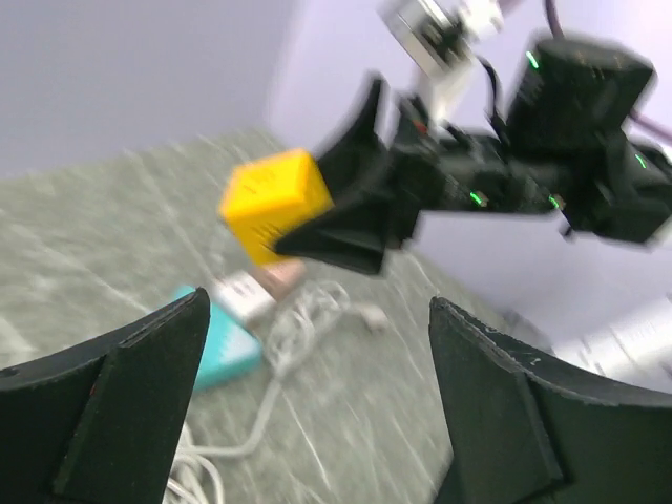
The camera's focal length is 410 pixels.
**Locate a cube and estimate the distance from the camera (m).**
(275, 200), 0.27 m

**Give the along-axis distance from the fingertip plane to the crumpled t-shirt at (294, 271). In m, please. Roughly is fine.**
The camera can't see the crumpled t-shirt from here.

